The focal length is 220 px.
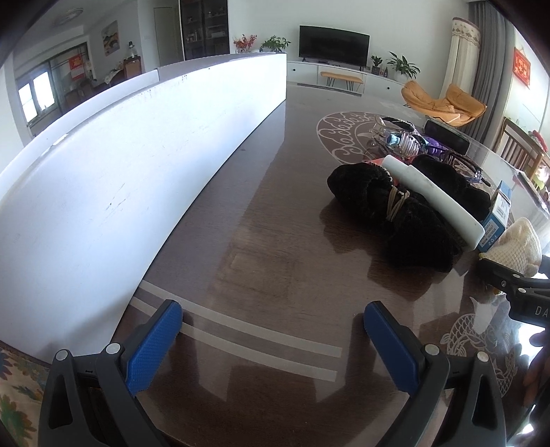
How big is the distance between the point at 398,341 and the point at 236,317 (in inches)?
3.29

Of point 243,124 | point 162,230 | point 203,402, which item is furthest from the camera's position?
point 243,124

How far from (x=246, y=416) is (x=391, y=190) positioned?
0.527 feet

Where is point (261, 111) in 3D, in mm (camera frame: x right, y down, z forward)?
(-18, -157, 272)

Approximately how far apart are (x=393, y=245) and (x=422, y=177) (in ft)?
0.222

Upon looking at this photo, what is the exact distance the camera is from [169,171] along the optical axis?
5.10 inches

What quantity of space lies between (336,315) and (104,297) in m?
0.131

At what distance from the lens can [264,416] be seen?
0.073m

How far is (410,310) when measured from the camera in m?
0.109

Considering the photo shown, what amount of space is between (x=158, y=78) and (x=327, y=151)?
0.442 metres

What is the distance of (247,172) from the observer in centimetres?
19.9

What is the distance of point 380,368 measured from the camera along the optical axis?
87 mm

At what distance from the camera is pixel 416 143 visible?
20.3cm

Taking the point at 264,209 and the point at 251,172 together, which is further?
the point at 251,172

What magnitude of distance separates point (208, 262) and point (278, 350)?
0.070m

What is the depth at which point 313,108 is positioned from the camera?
0.346 m

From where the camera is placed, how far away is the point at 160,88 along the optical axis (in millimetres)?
93

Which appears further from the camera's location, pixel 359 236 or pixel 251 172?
pixel 251 172

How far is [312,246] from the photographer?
14.3 cm

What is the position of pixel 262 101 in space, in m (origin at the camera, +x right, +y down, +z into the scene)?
(-0.016, -0.169, 0.266)

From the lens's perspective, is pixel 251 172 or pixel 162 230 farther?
pixel 251 172

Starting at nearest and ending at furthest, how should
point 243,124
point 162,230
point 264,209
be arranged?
point 162,230
point 264,209
point 243,124

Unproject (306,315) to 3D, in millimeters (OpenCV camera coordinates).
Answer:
(17, 50, 111)
